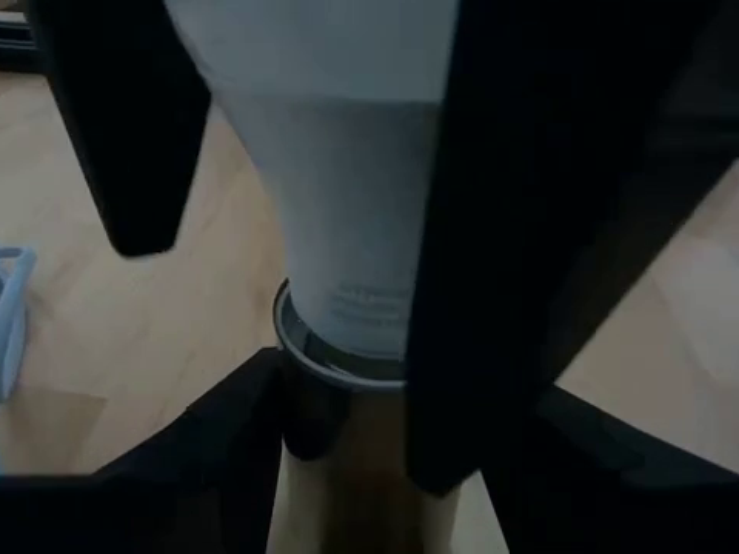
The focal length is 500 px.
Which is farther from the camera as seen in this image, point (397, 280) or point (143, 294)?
point (143, 294)

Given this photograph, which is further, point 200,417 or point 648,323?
point 648,323

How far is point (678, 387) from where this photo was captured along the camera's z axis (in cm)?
19.6

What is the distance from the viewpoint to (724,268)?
0.260 meters

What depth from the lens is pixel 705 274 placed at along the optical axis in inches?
10.01

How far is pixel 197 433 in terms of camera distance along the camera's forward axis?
6.5 centimetres

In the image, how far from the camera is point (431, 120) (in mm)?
46

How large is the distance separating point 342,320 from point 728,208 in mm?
324

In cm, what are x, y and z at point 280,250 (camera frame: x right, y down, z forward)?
(-4.4, -1.3, 24.0)

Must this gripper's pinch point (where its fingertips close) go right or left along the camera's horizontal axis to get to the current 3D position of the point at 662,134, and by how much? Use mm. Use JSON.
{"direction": "right", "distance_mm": 19}

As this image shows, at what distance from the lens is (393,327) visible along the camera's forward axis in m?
0.070

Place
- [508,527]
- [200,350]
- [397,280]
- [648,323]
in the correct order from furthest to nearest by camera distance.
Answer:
[648,323] → [200,350] → [508,527] → [397,280]

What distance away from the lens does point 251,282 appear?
0.721 ft

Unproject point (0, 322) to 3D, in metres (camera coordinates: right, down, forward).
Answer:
(-0.129, 0.016, 0.163)

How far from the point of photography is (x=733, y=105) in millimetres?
36

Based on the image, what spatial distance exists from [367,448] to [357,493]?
0.040 ft

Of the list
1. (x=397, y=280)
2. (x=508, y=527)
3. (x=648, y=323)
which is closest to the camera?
(x=397, y=280)

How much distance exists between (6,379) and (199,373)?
0.065 meters

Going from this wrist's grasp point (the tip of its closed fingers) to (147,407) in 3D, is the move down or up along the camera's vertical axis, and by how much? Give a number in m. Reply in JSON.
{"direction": "down", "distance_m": 0.025}

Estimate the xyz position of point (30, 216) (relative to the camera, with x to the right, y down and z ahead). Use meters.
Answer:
(-0.177, -0.032, 0.244)

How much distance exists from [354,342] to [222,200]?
21.9 centimetres

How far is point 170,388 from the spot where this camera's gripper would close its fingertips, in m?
0.097

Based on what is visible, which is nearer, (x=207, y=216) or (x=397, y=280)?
(x=397, y=280)

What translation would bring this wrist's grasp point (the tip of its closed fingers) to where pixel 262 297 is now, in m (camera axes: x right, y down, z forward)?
(-0.047, -0.011, 0.103)

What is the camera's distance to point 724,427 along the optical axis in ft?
0.602

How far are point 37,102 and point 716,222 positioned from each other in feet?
1.508

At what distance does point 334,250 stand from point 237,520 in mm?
39
